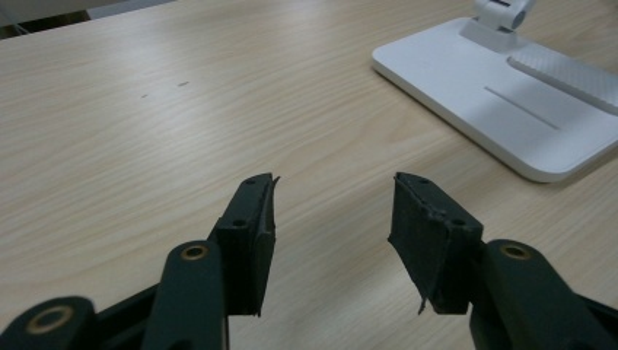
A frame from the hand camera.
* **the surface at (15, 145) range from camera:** 221 millimeters
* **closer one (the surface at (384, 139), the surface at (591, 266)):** the surface at (591, 266)
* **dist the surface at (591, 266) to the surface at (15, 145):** 356 millimeters
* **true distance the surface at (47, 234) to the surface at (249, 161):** 117 millimeters
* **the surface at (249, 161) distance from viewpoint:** 205 millimeters
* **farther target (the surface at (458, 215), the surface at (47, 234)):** the surface at (47, 234)
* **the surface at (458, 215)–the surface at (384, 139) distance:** 144 millimeters
